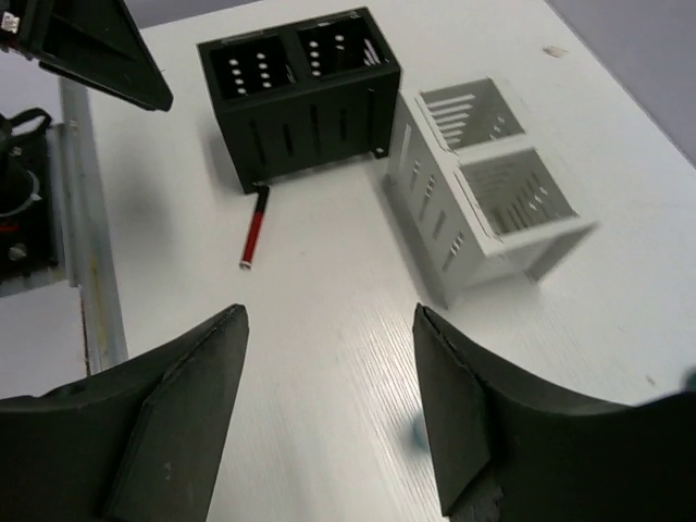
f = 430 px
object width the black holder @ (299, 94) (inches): 7.3
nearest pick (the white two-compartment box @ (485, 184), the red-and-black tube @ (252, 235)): white two-compartment box
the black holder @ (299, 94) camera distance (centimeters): 40.6
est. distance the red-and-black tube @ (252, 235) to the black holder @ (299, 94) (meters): 0.162
